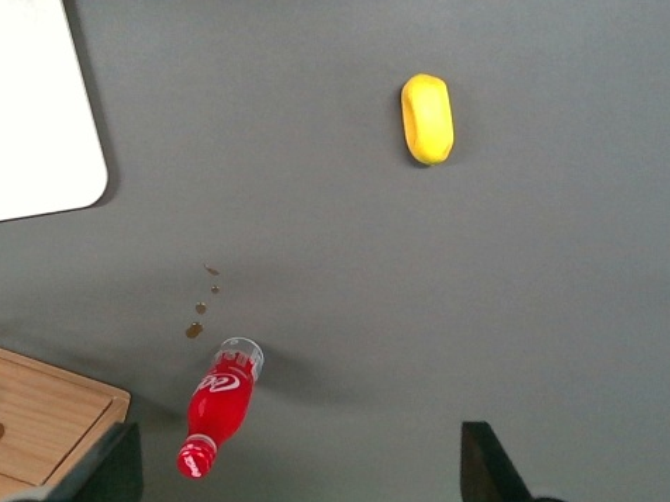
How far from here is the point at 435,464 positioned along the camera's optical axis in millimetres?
644

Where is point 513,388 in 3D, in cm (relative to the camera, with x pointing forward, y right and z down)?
(61.5, 20.1, 15.6)

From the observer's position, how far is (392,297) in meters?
0.59

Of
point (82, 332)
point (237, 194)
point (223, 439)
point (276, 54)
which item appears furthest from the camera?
point (82, 332)

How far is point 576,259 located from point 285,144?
327 mm

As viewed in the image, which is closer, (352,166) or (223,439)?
(223,439)

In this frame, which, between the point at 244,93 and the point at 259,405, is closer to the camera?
the point at 244,93

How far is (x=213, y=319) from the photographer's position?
0.60m

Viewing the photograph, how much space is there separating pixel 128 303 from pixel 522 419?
1.525ft

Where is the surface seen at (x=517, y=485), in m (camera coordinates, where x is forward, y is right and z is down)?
(0.109, 0.036, 0.047)

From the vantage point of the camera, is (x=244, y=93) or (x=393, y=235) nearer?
(x=244, y=93)

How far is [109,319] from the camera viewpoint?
59.9cm

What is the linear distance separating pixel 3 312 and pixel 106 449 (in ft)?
1.88

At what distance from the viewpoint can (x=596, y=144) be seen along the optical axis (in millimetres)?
540

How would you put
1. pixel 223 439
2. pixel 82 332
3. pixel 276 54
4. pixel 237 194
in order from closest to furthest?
pixel 223 439 < pixel 276 54 < pixel 237 194 < pixel 82 332

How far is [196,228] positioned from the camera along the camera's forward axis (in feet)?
1.87

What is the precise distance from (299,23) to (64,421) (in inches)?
17.97

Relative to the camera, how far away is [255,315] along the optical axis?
595 millimetres

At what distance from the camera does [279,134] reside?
542 millimetres

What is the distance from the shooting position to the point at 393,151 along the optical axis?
54.4 cm

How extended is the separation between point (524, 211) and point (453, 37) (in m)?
0.19

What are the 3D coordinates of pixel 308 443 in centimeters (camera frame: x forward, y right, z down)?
(63.9, -3.1, 22.7)

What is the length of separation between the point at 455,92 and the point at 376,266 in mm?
193
